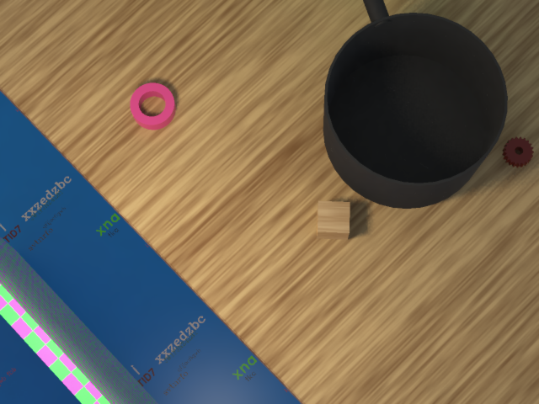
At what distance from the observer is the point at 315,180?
1.300 meters

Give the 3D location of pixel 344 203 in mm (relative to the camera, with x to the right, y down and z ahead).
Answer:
(85, 1, 1255)

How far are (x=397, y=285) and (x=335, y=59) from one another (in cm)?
27.0

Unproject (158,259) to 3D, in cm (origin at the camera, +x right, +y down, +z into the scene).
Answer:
(-21.8, 11.4, 216.9)

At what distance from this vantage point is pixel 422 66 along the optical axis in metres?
1.329

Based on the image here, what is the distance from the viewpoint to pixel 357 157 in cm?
130.2

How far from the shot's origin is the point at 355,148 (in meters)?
1.305

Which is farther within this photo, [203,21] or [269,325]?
[203,21]

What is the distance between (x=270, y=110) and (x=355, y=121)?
0.103m

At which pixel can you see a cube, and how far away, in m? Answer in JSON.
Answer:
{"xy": [333, 220], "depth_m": 1.251}

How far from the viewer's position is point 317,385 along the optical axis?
1241 millimetres

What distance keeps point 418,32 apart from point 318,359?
392 millimetres

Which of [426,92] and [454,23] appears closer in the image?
[454,23]

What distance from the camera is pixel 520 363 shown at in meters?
1.245

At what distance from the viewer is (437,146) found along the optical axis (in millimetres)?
1304

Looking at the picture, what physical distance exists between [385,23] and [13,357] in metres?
1.196

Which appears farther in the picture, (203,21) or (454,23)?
(203,21)

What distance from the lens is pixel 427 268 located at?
127.3cm
